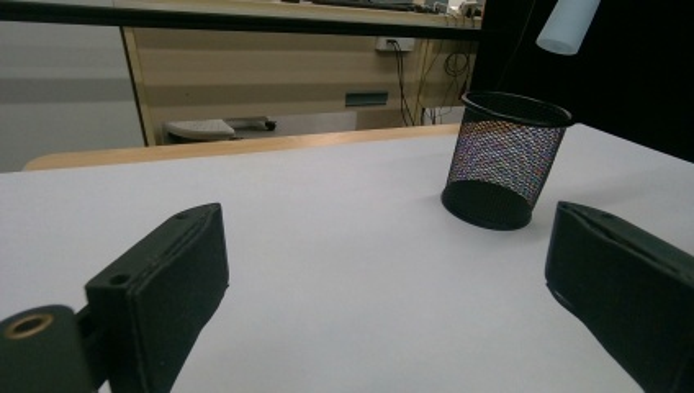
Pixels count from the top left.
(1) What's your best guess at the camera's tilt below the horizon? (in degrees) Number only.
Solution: 29
